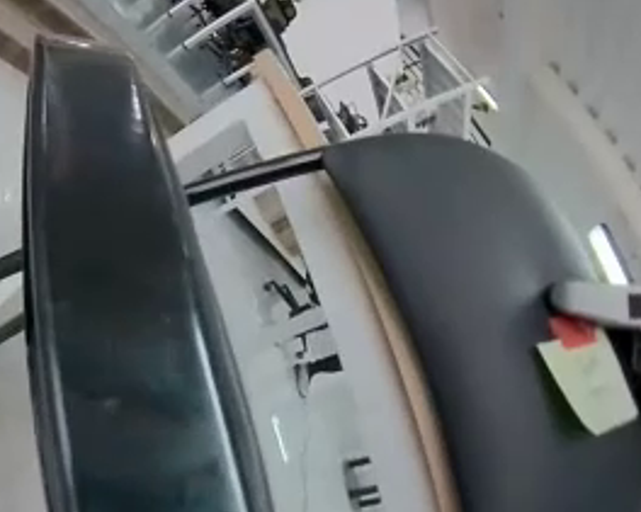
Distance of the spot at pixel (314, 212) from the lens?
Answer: The spot at pixel (314, 212) sits about 15.8 in away.
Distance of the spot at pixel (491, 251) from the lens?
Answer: The spot at pixel (491, 251) sits about 12.9 in away.
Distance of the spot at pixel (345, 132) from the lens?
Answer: The spot at pixel (345, 132) sits about 100.4 in away.
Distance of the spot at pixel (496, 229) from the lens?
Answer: The spot at pixel (496, 229) sits about 13.0 in away.
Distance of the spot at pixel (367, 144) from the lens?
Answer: The spot at pixel (367, 144) sits about 13.6 in away.
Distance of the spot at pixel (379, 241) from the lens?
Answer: The spot at pixel (379, 241) sits about 12.9 in away.
